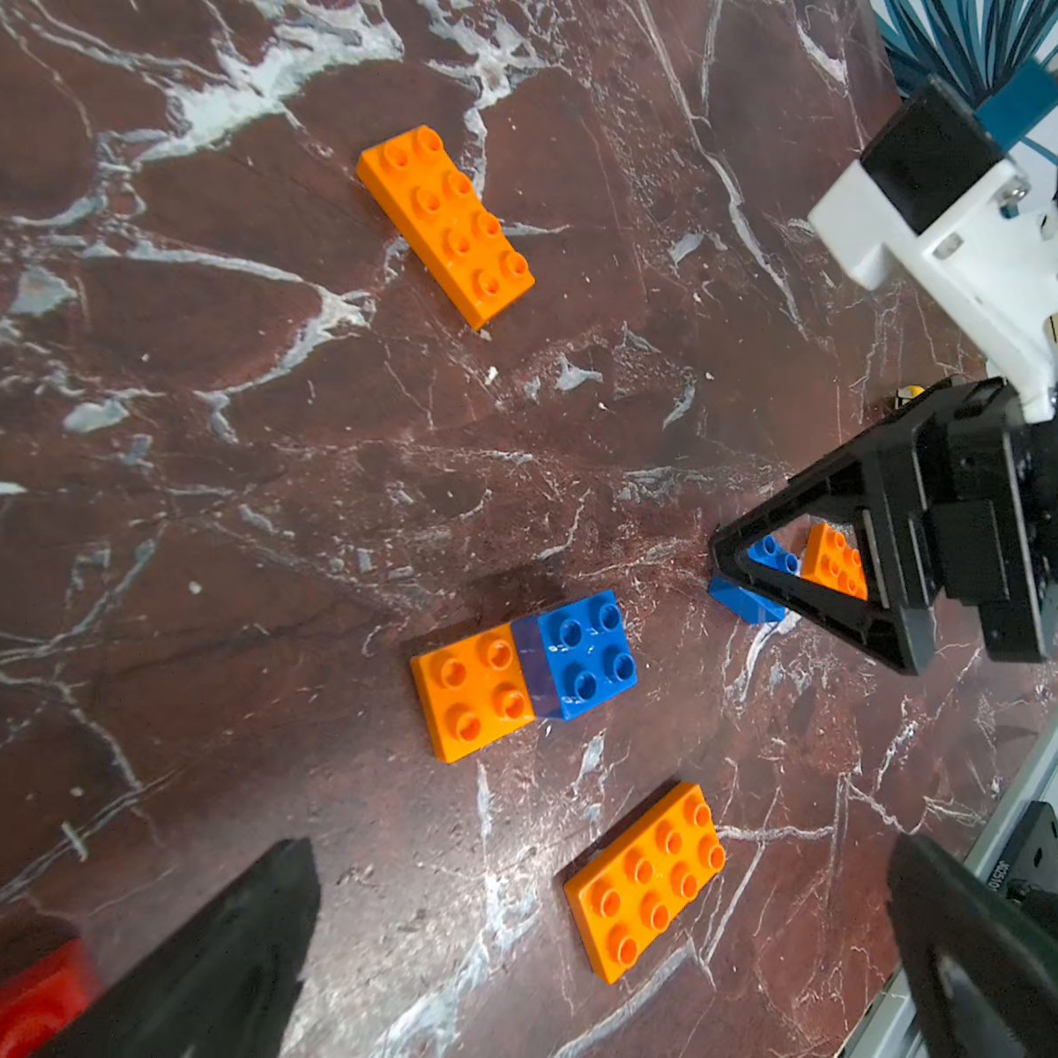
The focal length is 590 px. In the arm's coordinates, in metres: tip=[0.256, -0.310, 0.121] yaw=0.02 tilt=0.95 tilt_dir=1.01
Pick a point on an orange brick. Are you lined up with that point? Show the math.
Orange brick: at (417, 185)
Going straight down, the gripper lands at: (382, 791)
Error right in the picture ≈ -0.011 m (measured parallel to the ground, though from here the point appears right of the landing spot)
Error up in the picture ≈ 0.189 m
Picture right, in the arm's axes = (cos(yaw), sin(yaw)) = (cos(0.02), sin(0.02)) = (1.000, 0.020)
Picture up, in the arm's axes = (-sin(yaw), cos(yaw)) = (-0.020, 1.000)
Move = error right × picture right + error up × picture up = -0.011 × (1.000, 0.020) + 0.189 × (-0.020, 1.000) = (-0.015, 0.189) m
Goal = tip + move = (0.256, -0.310) + (-0.015, 0.189) = (0.241, -0.121) m
Length of the move = √((-0.015)² + 0.189²) = 0.190 m
Lined up (within 0.02 m)? 0.190 ≥ 0.02, so no
